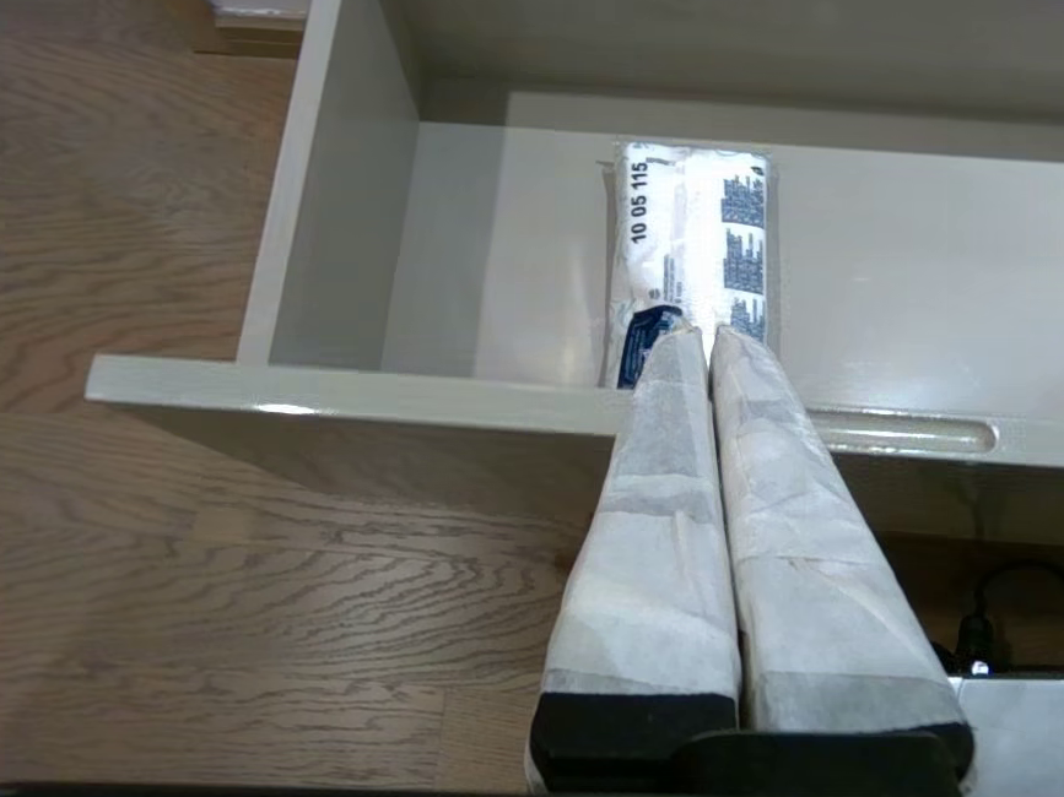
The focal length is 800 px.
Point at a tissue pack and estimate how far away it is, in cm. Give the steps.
Pixel: (687, 237)
Edges: (612, 264), (769, 271)
Apparent span = sqrt((769 - 612)^2 + (271 - 264)^2) = 157 px
True span ≈ 10.1 cm
Depth = focal length * true span / apparent span = 800 * 10.1 / 157 = 51.5 cm
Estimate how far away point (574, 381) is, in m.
0.525
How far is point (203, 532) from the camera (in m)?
0.898
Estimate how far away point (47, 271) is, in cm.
99.1
